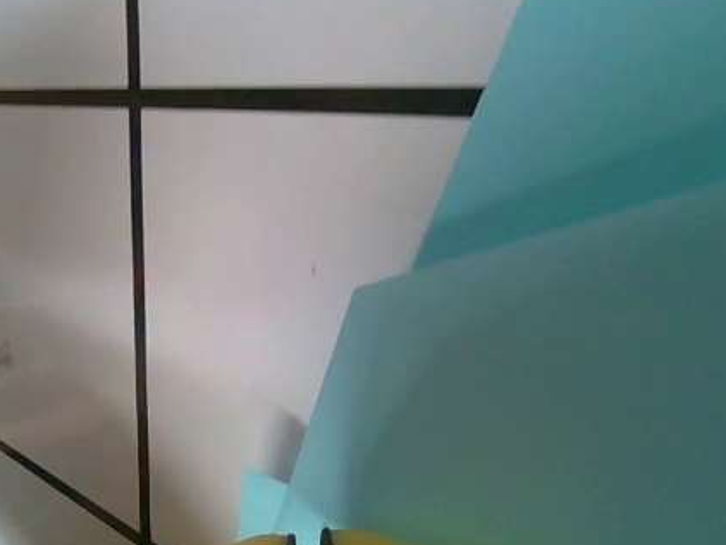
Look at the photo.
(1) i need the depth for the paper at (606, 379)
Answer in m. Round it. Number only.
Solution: 0.08
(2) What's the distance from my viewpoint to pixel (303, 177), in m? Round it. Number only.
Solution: 0.11
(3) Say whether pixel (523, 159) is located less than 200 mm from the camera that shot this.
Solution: yes
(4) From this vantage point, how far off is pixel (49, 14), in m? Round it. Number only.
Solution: 0.14
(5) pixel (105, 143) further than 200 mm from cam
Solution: no
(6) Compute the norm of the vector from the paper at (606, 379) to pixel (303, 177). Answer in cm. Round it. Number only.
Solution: 5
